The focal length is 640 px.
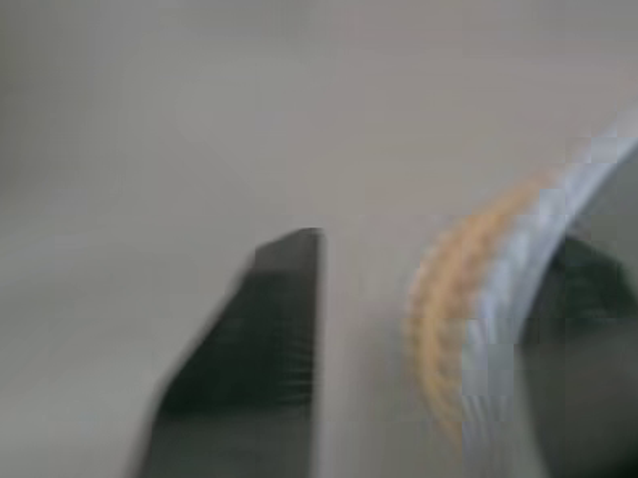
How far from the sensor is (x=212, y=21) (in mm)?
155

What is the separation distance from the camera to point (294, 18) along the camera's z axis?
159mm

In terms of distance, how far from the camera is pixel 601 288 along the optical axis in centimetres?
6.8

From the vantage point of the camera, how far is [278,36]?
0.16 meters
